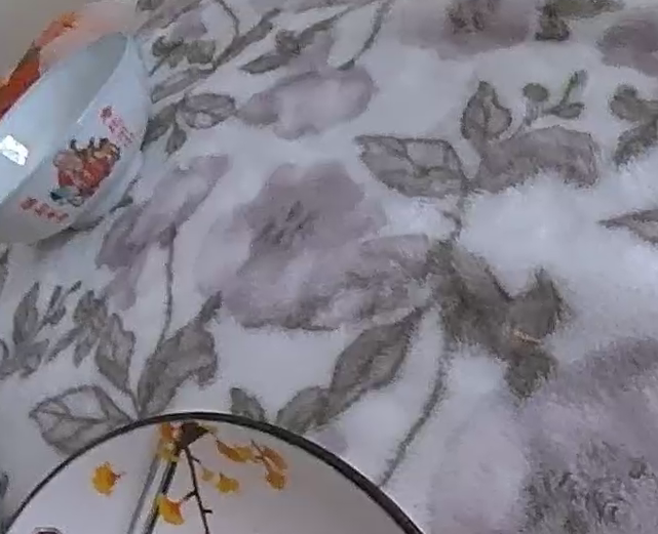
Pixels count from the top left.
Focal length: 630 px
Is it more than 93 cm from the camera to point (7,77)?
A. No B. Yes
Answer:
A
